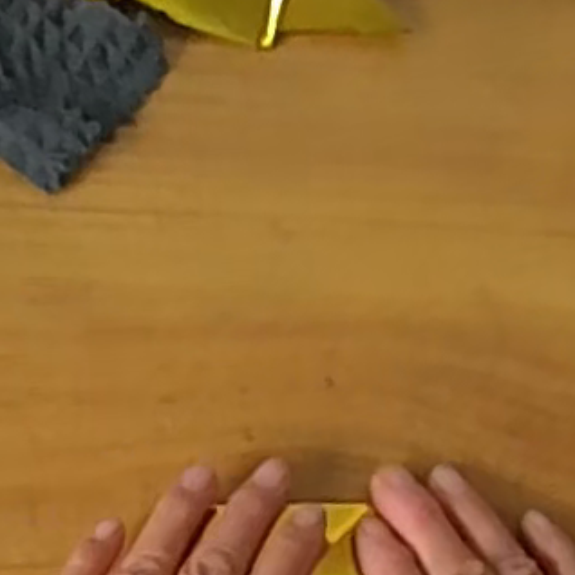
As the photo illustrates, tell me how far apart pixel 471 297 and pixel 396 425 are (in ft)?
0.206

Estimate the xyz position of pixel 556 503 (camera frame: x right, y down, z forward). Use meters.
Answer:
(0.096, 0.077, 0.401)

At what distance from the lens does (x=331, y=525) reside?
15.61 inches

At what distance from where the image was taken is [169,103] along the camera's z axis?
18.96 inches

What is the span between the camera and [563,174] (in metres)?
0.470

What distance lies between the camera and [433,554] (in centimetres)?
37.8

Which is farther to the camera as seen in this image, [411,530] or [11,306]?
[11,306]

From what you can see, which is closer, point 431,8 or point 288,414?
point 288,414

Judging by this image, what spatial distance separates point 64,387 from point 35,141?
10.4 cm

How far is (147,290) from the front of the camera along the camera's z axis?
1.445ft

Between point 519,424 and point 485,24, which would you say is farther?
point 485,24

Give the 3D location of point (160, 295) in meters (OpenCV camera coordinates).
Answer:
(-0.050, 0.003, 0.439)

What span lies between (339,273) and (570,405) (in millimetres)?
104

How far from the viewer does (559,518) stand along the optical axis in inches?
15.62

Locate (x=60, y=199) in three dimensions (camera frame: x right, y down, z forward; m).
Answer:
(-0.092, -0.036, 0.455)

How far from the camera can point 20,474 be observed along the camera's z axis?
16.18 inches

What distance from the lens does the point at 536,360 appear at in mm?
431

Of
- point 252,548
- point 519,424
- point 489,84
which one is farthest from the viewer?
point 489,84

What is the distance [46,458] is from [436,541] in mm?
143

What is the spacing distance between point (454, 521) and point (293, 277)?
116 mm

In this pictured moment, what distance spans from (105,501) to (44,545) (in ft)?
0.082

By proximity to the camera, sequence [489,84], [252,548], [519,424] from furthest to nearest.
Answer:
[489,84], [519,424], [252,548]

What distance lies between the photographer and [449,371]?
16.98 inches
